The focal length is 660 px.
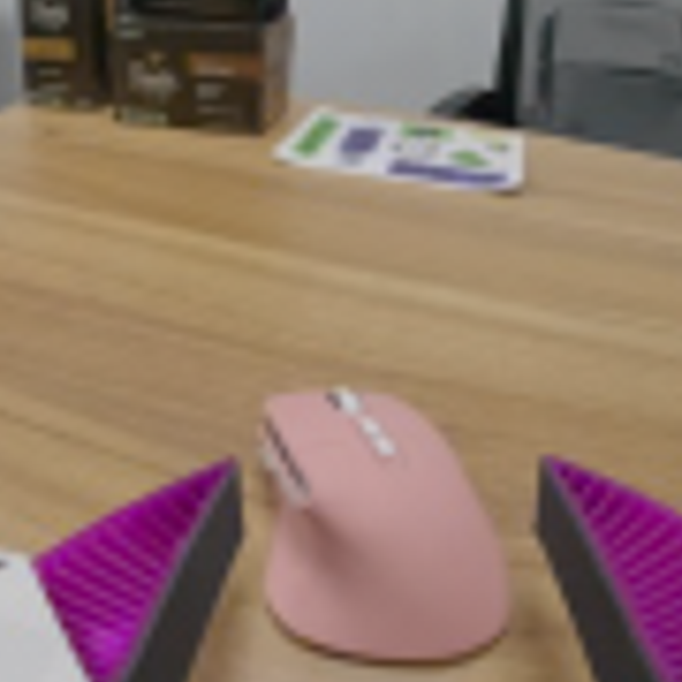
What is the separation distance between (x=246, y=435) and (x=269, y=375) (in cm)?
4.1

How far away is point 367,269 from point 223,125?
0.804 feet

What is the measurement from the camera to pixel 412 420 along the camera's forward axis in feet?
0.802

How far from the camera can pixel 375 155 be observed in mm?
530

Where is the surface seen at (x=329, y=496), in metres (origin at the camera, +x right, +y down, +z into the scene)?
(-0.004, 0.048, 0.201)

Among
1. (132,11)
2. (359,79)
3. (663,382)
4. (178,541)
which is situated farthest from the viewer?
(359,79)

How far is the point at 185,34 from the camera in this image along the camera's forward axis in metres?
0.508

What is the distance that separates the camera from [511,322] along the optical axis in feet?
1.155

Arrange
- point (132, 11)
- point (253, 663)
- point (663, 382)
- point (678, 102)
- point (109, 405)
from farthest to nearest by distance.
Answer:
point (678, 102)
point (132, 11)
point (663, 382)
point (109, 405)
point (253, 663)

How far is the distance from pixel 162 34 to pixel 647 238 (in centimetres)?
42.8

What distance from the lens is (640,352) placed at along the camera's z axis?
33.3 cm

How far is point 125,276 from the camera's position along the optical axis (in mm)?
370

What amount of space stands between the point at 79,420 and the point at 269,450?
9.6 centimetres

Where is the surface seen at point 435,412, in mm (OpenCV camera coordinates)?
(42, 33, 296)

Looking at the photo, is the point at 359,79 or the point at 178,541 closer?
the point at 178,541

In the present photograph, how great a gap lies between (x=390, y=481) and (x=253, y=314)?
0.164 m

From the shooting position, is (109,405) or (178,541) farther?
(109,405)

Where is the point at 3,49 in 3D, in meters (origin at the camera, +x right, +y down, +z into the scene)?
(-1.217, -0.967, 1.960)

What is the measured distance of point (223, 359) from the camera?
318 mm

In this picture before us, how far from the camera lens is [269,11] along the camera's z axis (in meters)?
0.503

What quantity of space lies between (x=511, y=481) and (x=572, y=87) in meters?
0.961

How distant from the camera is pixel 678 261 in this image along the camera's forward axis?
16.20 inches

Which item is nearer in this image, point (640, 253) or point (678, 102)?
point (640, 253)
